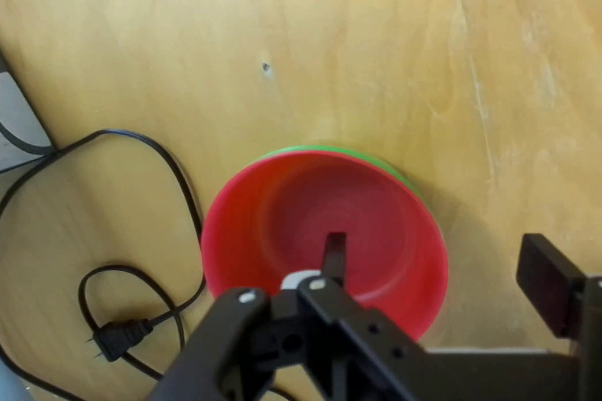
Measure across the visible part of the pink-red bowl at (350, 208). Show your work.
Physical size ≈ 11.2 cm
Edges: (209, 209), (447, 260)
Apparent size = sqrt((447 - 209)^2 + (260 - 209)^2) = 243 px
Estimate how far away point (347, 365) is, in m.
0.10
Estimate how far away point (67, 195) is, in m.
0.27
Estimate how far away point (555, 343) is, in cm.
26.0
